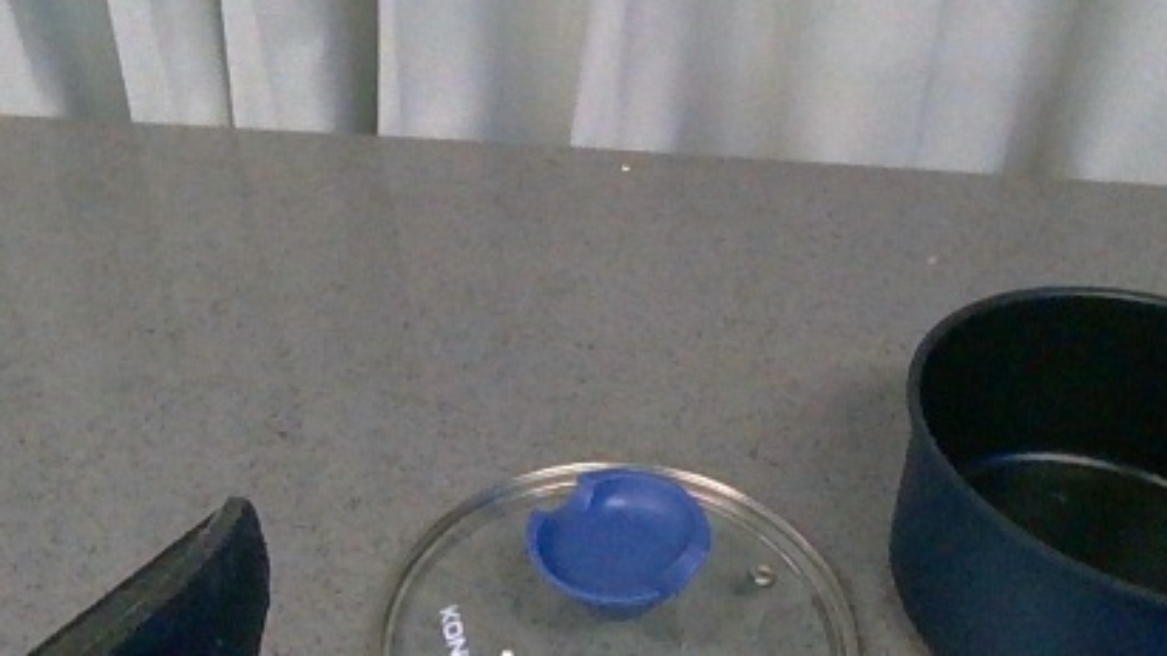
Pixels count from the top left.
With an aperture of 30 millimeters, is the gripper too narrow for the lid knob?
=> Yes.
Consider the pot at (1083, 418). Is the lid knob to its right or its left in the image?
=> Left.
vertically in the picture, does the lid knob go down or up to reach the pot at (1083, 418)?
=> Up.
